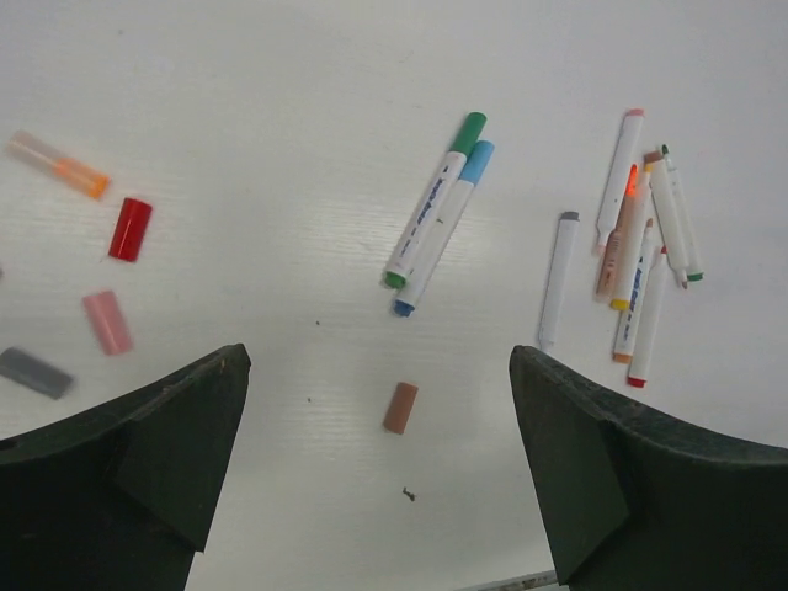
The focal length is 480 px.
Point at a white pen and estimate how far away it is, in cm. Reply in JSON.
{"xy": [633, 120], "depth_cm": 35.1}
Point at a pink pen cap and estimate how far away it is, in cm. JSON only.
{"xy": [102, 308], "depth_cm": 23.3}
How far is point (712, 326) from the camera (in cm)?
40.6
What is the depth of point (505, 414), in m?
0.331
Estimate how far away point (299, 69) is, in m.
0.266
